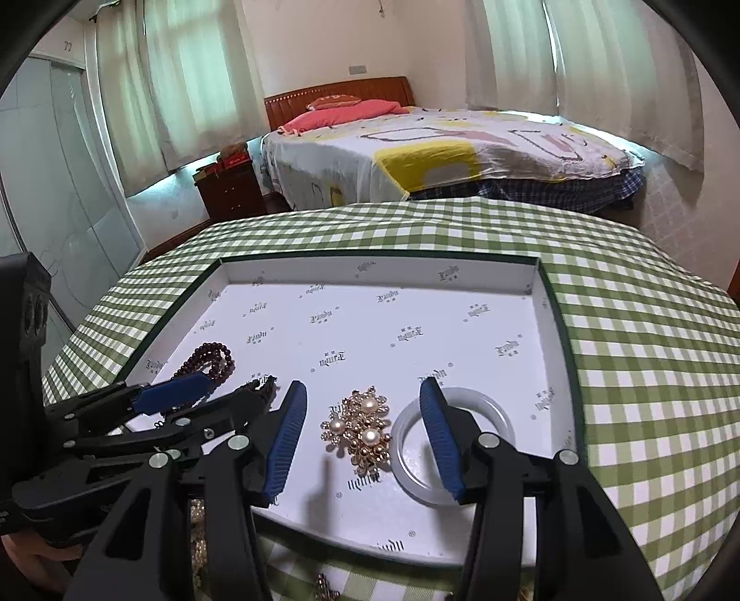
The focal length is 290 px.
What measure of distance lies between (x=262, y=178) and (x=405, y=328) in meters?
2.353

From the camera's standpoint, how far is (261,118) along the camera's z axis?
175.5 centimetres

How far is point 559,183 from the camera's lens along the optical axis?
0.575 metres

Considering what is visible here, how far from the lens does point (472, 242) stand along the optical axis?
27.8cm

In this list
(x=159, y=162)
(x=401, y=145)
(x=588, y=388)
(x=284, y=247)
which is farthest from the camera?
(x=159, y=162)

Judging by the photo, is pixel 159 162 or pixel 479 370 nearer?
pixel 479 370

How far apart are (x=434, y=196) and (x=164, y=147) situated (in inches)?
89.01

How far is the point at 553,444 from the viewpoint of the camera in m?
0.121

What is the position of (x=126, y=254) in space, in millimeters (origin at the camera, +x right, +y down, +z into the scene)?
(-1905, -514, 1662)

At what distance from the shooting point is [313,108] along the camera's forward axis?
1730 millimetres

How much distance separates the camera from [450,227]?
0.299m

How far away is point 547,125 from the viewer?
90.9 cm

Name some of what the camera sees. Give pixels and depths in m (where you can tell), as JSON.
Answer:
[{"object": "translucent white bangle ring", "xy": [502, 425]}, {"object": "white printed-paper tray", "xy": [379, 273], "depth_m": 0.251}, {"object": "green checked tablecloth", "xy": [624, 323]}]

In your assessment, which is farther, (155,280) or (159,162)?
(159,162)

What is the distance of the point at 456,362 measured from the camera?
0.595 feet

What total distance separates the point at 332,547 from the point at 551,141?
110.3cm

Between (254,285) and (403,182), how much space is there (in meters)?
0.318

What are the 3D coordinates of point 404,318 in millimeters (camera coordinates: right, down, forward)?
(34, 0, 221)
